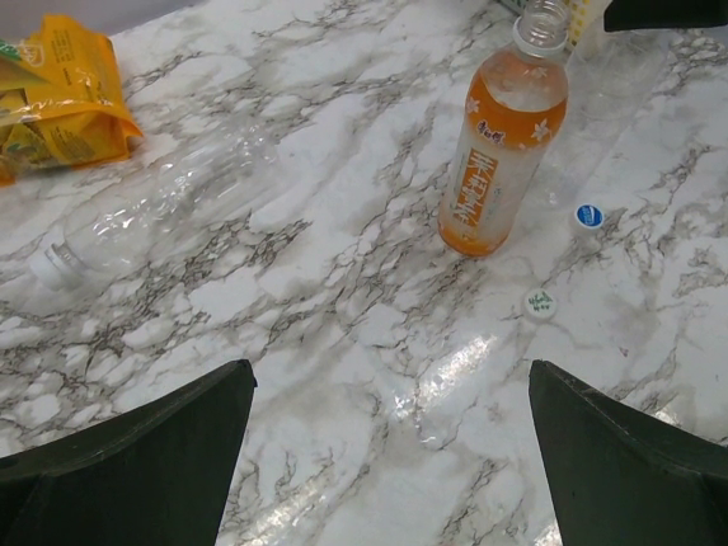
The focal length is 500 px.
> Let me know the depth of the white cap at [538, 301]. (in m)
about 0.432 meters
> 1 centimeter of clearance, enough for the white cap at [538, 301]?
nope
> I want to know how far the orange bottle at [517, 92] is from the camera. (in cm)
about 29.2 centimeters
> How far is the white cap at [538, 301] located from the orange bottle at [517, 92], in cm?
about 19.1 centimeters
